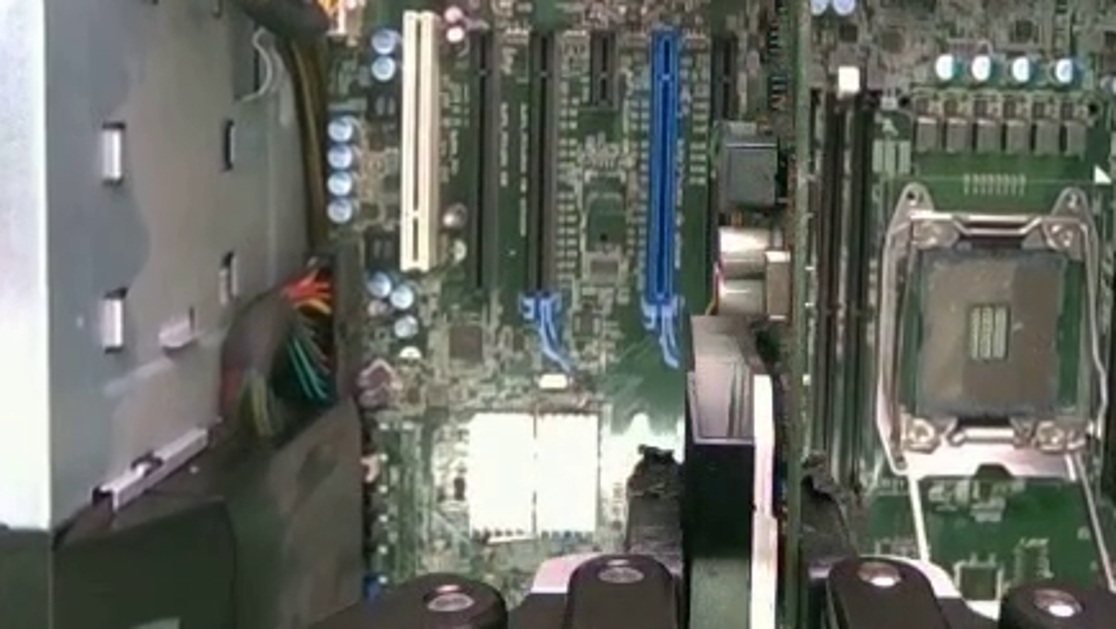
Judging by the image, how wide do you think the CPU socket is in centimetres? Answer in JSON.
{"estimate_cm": 7.6}
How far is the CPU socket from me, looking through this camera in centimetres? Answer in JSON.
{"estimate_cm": 35.2}
